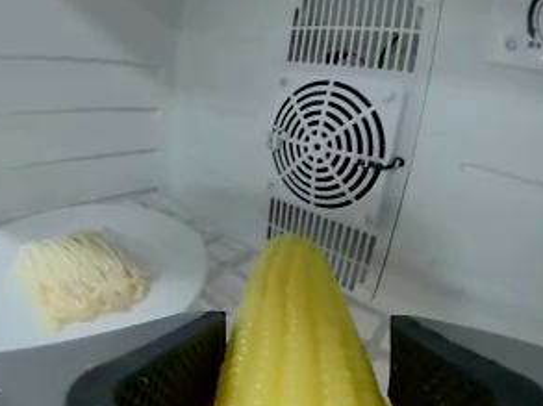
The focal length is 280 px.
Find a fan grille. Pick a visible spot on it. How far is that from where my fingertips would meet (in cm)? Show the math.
Where the fingertips would meet: at (282, 313), depth ≈ 10.7 cm
Fan grille: at (334, 143), depth ≈ 15.9 cm
Ahead = object depth - fingertip depth = 15.9 - 10.7 = 5.2 cm
Right of the fingertips ≈ 2.7 cm
Down from the fingertips ≈ -7.5 cm
Distance = sqrt(ahead^2 + right^2 + down^2) = sqrt(5.2^2 + 2.7^2 + (-7.5)^2) = 9.5 cm
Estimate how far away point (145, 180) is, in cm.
25.9
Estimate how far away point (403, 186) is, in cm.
14.8
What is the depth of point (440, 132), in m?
0.13
